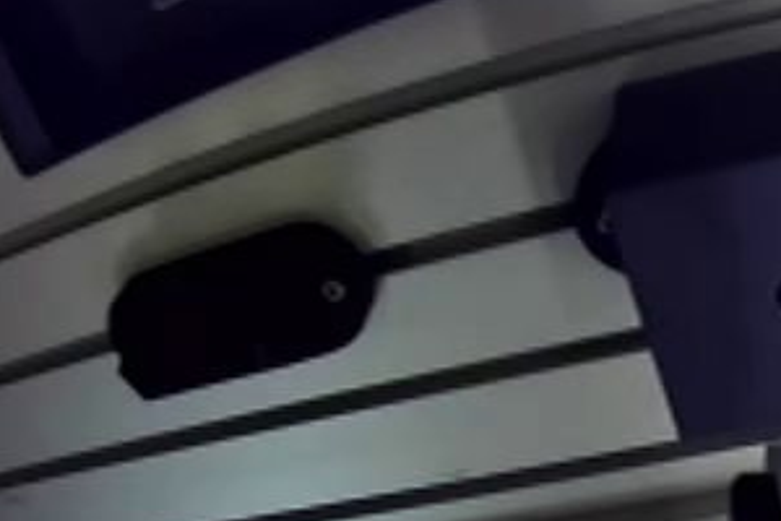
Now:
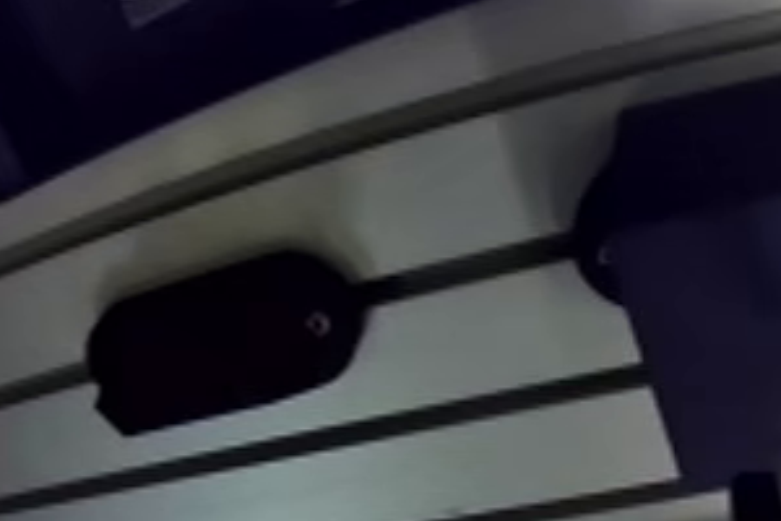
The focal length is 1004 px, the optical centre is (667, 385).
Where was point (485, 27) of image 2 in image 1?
[491, 8]
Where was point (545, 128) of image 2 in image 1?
[546, 104]
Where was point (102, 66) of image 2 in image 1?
[128, 46]
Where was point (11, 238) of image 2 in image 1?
[38, 212]
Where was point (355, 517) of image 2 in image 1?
[365, 480]
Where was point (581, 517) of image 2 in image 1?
[582, 478]
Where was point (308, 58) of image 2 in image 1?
[326, 37]
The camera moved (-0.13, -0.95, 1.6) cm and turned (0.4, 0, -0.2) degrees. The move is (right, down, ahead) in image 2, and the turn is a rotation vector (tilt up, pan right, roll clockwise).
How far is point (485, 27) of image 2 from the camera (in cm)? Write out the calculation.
Same point in image 1: (491, 8)
Lens distortion: too large to triangulate
Depth ~ 24.5 cm
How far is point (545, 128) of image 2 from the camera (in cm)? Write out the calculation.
Same point in image 1: (546, 104)
Lens distortion: too large to triangulate
Depth ~ 26.4 cm
